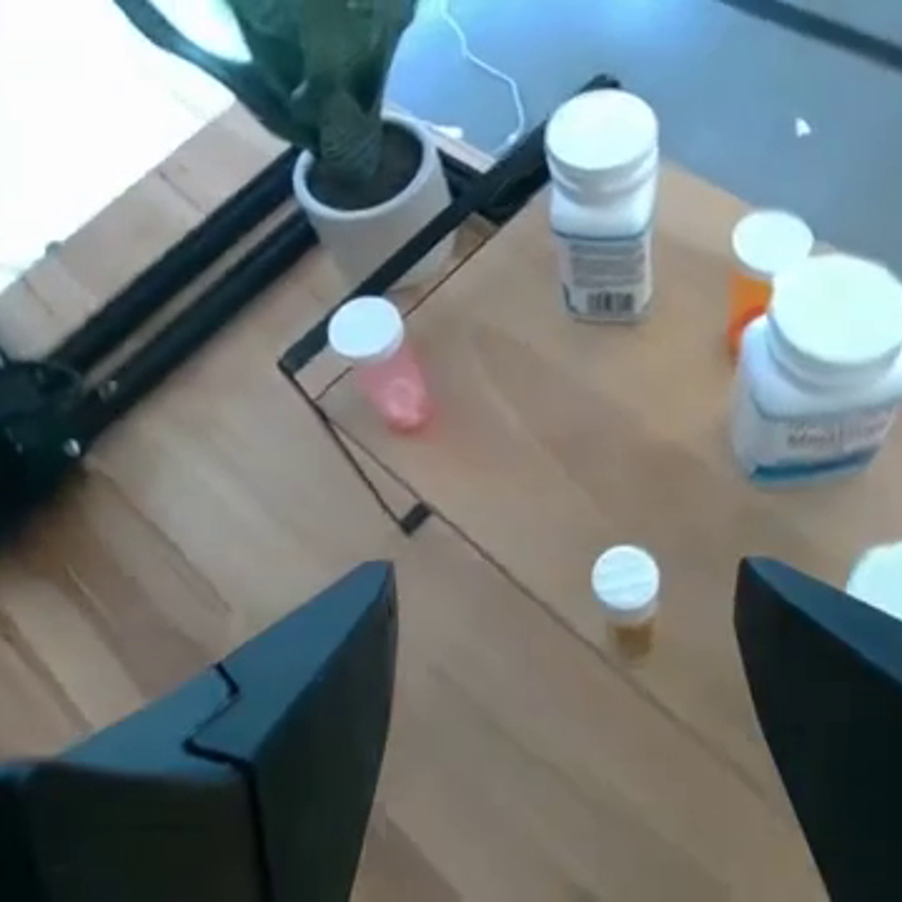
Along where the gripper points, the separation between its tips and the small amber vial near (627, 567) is 10 cm.
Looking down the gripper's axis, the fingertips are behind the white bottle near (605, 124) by 21 cm.
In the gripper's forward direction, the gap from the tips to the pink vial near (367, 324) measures 19 cm.
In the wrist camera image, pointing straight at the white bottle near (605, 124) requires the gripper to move up.
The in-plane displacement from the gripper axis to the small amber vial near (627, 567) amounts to 2 cm right and 5 cm down.
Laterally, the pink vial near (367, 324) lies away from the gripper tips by 6 cm left.
